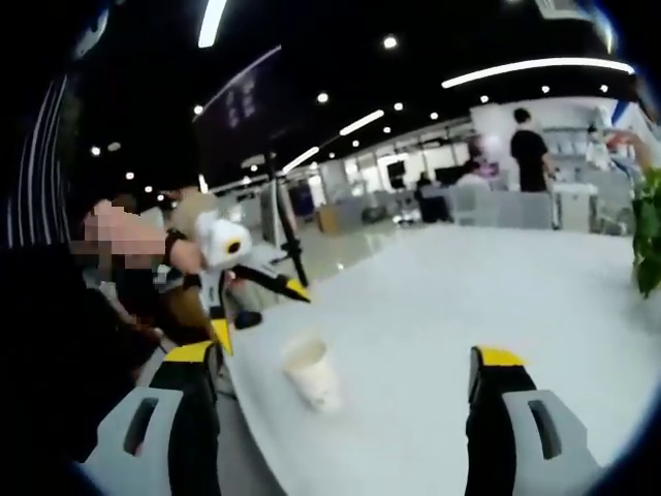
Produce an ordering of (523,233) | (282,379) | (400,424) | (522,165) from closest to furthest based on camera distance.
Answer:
(400,424) → (282,379) → (523,233) → (522,165)

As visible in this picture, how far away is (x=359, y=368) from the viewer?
35.8cm

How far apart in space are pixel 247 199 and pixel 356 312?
18.659 ft

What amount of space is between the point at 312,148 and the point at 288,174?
0.941 meters

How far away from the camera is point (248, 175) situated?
17.461 feet

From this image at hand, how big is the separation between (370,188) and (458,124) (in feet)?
9.663

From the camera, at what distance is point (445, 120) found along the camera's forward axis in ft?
14.318

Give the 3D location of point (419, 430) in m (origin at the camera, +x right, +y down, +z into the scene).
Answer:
(0.103, 0.237, 0.205)

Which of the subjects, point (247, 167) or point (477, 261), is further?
point (247, 167)

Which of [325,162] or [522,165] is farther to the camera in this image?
[325,162]

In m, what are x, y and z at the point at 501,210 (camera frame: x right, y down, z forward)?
(0.807, -0.211, 0.886)

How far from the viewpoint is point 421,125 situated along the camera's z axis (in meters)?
4.709

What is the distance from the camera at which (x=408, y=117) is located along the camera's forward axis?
4.730 m

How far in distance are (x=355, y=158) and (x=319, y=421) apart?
5.721 meters

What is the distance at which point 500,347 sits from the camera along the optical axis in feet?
0.943

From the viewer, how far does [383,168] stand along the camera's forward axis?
5.269m

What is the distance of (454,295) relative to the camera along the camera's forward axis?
1.650 feet

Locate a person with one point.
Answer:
[532, 154]
